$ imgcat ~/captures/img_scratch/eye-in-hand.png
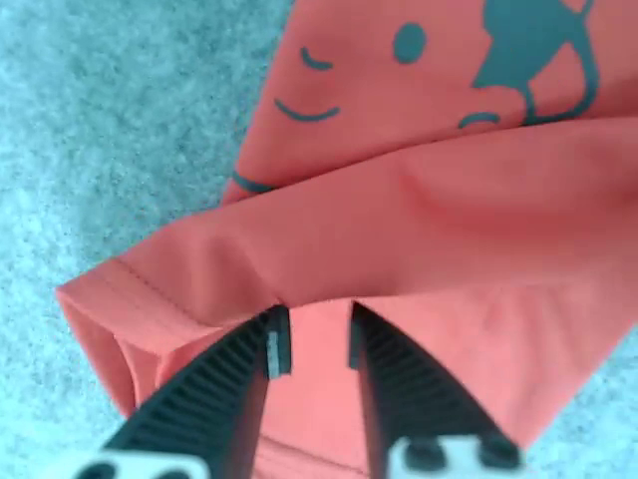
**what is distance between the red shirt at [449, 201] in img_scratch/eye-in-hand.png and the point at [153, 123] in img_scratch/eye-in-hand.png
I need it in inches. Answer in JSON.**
{"estimate_in": 3.5}

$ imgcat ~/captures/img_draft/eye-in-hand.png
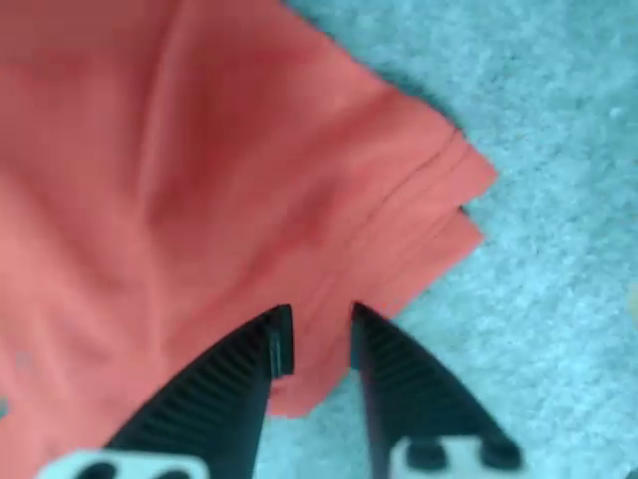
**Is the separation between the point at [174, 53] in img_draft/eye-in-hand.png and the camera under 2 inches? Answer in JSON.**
{"estimate": false}

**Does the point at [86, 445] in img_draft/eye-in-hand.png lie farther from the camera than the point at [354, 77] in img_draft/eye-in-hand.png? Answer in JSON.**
{"estimate": true}

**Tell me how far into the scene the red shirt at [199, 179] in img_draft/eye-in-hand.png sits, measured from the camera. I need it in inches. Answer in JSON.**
{"estimate_in": 5.4}

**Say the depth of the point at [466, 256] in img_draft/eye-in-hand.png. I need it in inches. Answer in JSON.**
{"estimate_in": 5.9}

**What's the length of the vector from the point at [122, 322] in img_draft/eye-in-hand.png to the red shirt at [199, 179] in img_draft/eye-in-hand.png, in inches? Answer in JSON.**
{"estimate_in": 2.1}

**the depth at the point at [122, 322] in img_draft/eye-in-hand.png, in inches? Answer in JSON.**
{"estimate_in": 5.8}

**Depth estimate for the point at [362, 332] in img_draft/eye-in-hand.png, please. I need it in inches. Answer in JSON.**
{"estimate_in": 4.7}

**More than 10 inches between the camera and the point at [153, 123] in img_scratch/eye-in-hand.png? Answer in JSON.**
{"estimate": false}

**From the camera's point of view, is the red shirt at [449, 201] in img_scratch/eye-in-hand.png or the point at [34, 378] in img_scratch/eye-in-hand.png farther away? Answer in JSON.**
{"estimate": "point at [34, 378] in img_scratch/eye-in-hand.png"}

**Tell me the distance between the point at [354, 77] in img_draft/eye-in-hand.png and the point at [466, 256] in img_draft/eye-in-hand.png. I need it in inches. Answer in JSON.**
{"estimate_in": 2.7}

